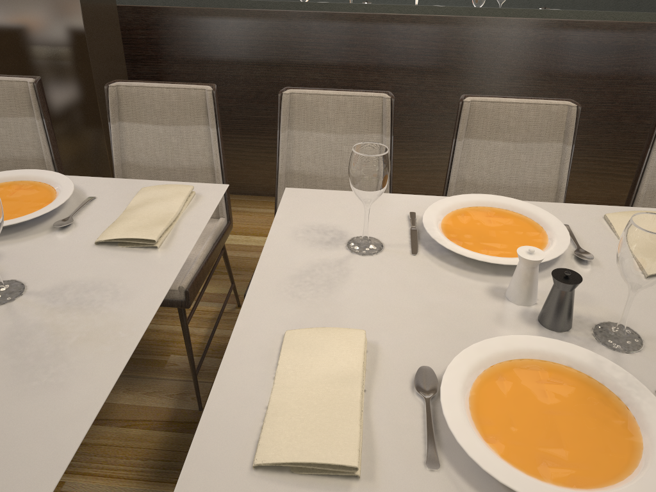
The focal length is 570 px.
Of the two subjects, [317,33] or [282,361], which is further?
[317,33]

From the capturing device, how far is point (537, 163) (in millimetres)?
1794

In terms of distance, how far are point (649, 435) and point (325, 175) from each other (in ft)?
4.12

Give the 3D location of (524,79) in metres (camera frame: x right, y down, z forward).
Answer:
(0.94, -0.68, 2.71)

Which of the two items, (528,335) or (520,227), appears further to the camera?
(520,227)

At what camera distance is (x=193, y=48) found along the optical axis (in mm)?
2792

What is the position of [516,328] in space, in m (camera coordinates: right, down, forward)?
(0.34, 0.19, 1.01)

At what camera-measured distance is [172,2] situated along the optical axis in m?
2.83

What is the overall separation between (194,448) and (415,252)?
24.9 inches

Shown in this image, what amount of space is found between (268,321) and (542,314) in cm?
49

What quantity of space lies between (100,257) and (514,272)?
0.84 meters

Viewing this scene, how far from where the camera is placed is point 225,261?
6.86 ft

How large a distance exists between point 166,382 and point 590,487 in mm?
1503

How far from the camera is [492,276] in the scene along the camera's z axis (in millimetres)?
1156

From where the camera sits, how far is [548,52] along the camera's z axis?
8.68 ft

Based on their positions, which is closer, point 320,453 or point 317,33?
point 320,453

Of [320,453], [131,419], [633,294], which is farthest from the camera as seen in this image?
[131,419]

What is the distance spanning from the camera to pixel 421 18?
263 cm

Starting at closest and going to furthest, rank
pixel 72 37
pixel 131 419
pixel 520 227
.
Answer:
pixel 520 227
pixel 131 419
pixel 72 37

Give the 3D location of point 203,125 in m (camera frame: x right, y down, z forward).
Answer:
(-0.41, -0.32, 1.85)

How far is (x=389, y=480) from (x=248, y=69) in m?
2.39

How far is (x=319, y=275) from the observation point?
115 cm

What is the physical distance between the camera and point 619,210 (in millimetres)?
1422
